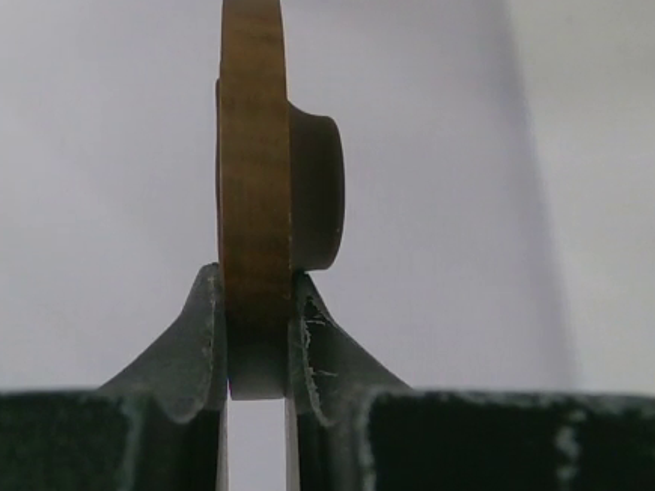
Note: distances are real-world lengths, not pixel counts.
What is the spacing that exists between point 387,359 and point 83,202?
1.288 feet

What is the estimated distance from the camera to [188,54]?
0.611 meters

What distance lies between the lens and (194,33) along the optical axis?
0.608 meters

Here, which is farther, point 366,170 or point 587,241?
point 366,170

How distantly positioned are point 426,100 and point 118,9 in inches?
13.77

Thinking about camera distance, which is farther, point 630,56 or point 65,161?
point 65,161

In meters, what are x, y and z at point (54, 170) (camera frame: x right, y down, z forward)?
(-0.298, -0.082, 0.613)

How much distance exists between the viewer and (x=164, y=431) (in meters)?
0.035

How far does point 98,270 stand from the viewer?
0.641 m

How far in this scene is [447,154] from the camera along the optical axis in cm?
67.1

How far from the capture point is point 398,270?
69.1 cm

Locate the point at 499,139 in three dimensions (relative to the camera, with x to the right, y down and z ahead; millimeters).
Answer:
(192, -121, 674)

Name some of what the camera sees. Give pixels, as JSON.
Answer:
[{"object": "wooden ring", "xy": [256, 164]}]

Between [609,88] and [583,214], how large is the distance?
0.146 meters

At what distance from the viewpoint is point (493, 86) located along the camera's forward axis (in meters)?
0.661

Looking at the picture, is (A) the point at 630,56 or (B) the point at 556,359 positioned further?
(B) the point at 556,359

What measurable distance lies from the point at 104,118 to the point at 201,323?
57.4 centimetres

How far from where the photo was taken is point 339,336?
9.9 centimetres
